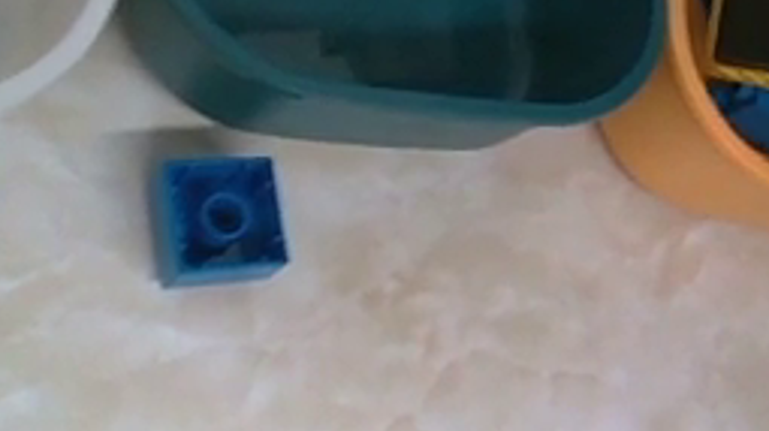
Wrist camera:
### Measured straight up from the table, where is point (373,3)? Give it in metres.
It's 0.00 m up.

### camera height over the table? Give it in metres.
It's 0.33 m up.

